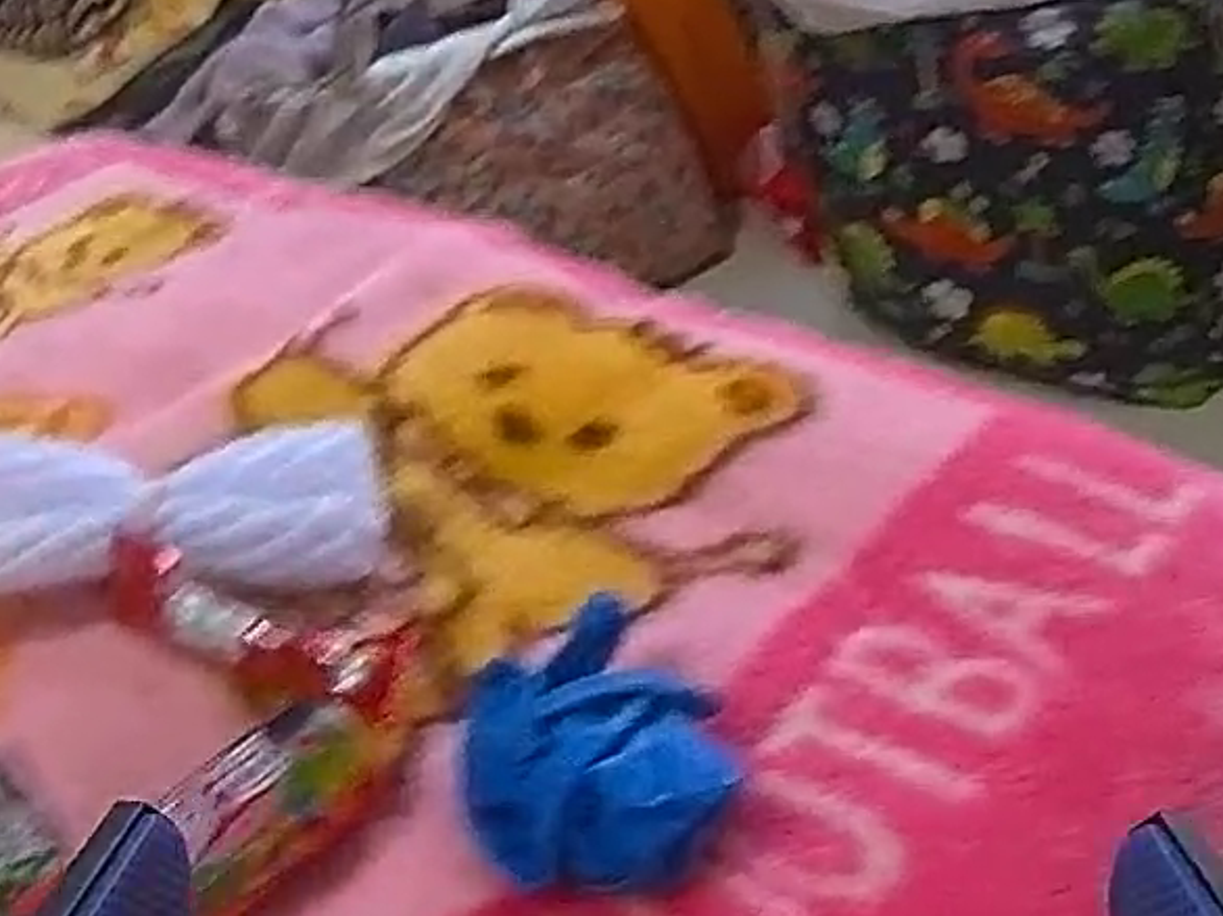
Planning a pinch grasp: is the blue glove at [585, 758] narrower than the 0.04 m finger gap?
no
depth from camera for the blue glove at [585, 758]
0.265 m
